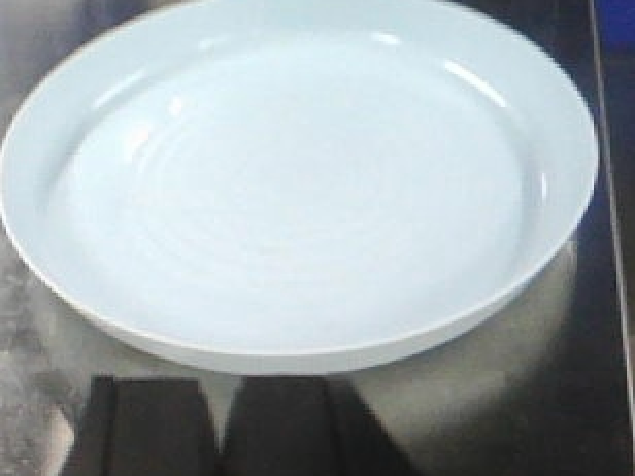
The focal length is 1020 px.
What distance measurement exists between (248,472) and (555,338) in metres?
0.205

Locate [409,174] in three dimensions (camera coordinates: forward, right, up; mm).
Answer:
(333, 29, 21)

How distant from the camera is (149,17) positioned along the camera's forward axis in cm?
37.5

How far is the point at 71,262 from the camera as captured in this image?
30.3cm

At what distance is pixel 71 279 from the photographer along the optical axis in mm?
295

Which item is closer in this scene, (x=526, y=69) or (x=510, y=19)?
(x=526, y=69)

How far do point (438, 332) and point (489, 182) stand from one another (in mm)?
78

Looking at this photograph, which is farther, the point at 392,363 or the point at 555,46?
the point at 555,46

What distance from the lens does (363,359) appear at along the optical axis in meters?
0.267

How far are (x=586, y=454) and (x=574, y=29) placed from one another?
0.185 meters

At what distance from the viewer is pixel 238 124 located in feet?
1.169

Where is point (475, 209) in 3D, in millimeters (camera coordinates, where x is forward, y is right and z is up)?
(319, 48, 9)

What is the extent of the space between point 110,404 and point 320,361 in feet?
0.544

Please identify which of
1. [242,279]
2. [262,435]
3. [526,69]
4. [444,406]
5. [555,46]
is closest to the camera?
[262,435]

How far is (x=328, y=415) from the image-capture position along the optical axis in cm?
10.2

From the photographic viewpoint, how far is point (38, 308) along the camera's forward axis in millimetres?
299

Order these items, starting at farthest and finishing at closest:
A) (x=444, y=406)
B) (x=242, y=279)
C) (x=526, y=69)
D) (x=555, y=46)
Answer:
(x=555, y=46)
(x=526, y=69)
(x=242, y=279)
(x=444, y=406)

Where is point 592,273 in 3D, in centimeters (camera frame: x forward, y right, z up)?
(30.3, 7.8, -1.0)

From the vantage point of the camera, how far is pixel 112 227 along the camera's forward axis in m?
0.321

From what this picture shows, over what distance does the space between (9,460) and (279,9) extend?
0.670 feet

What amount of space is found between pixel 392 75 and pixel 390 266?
0.096 metres

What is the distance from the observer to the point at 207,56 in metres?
0.384

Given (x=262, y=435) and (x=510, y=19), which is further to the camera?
(x=510, y=19)
